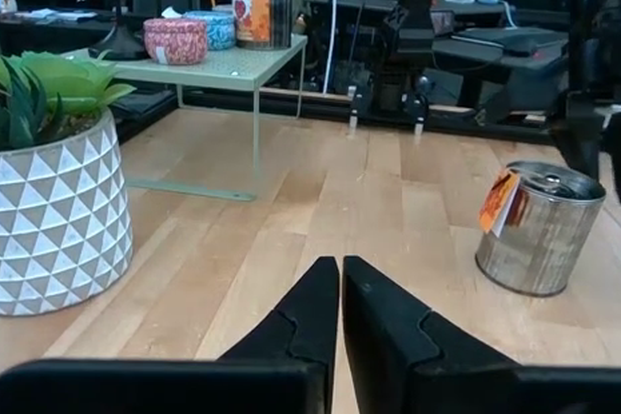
Scanning sideways across the image, starting from which edge, left or right, would the green succulent at (76, 79) turn up sooner?
Answer:
left
From the camera's spot, on which side of the green succulent at (76, 79) should I tell someone to look for the pink speckled round candle at (175, 35), left or right?
Answer:
right
Suppose we store range-from-camera for the green succulent at (76, 79) and the pink speckled round candle at (175, 35). Which gets the minimum of the two ranges, the pink speckled round candle at (175, 35) or the green succulent at (76, 79)?
Answer:
the green succulent
Were the two exactly the same model, which would appear tinier in this gripper's view, the pink speckled round candle at (175, 35) or the green succulent at (76, 79)?
Answer:
the pink speckled round candle
